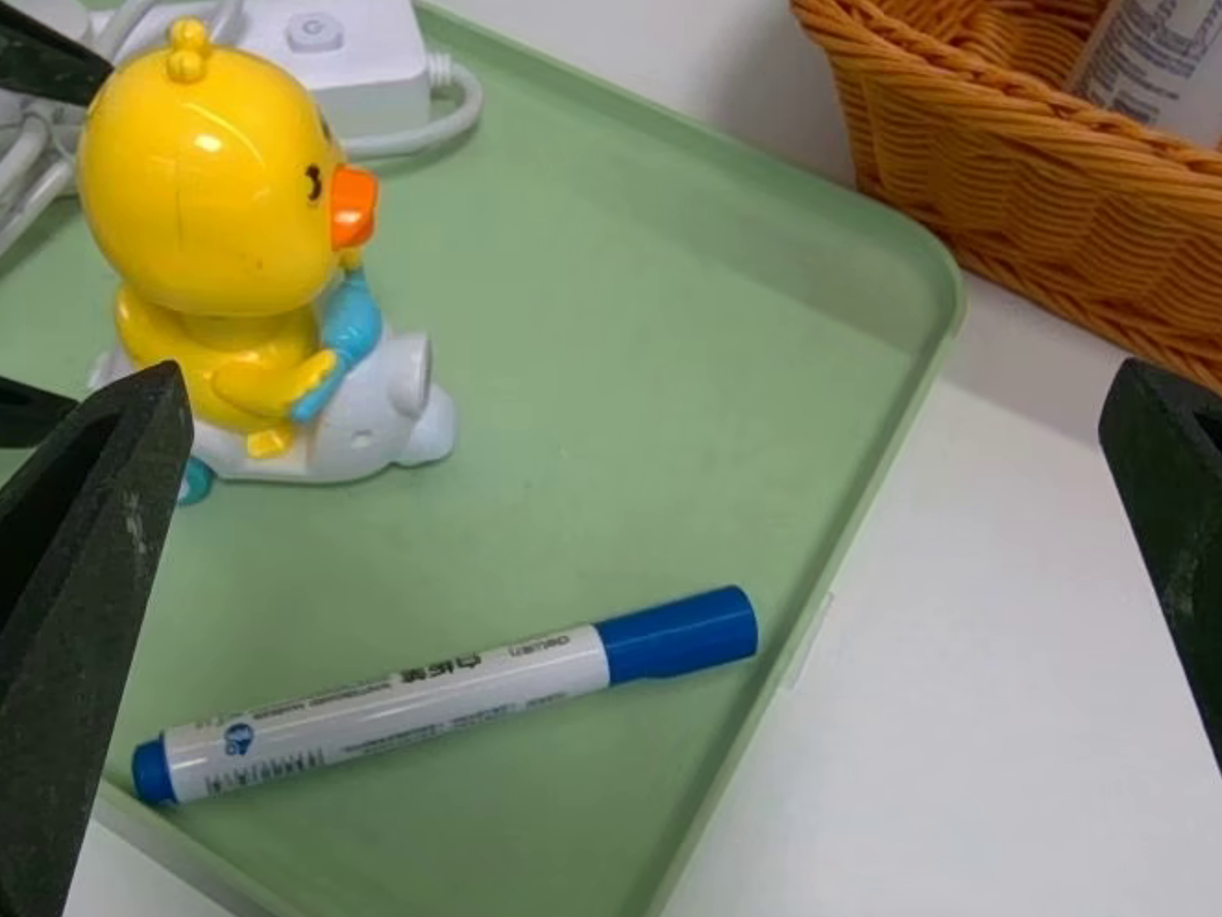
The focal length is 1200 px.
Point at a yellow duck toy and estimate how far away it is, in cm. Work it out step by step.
Pixel: (228, 200)
Opposite edges: (80, 151), (320, 294)
Apparent span = sqrt((320 - 80)**2 + (294 - 151)**2) = 279 px
Real span ~ 5.3 cm
Depth = focal length * real span / apparent span = 1200 * 5.3 / 279 = 22.8 cm
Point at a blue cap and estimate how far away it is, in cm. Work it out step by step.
Pixel: (688, 635)
Opposite edges: (607, 658), (755, 616)
Apparent span = sqrt((755 - 607)**2 + (658 - 616)**2) = 154 px
Real span ~ 3.7 cm
Depth = focal length * real span / apparent span = 1200 * 3.7 / 154 = 28.8 cm
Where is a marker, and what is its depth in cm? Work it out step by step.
Pixel: (220, 755)
Opposite edges: (133, 777), (754, 616)
Apparent span = sqrt((754 - 133)**2 + (777 - 616)**2) = 642 px
Real span ~ 14.4 cm
Depth = focal length * real span / apparent span = 1200 * 14.4 / 642 = 26.9 cm
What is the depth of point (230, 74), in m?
0.230
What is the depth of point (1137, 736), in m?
0.293
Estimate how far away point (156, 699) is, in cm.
28.1
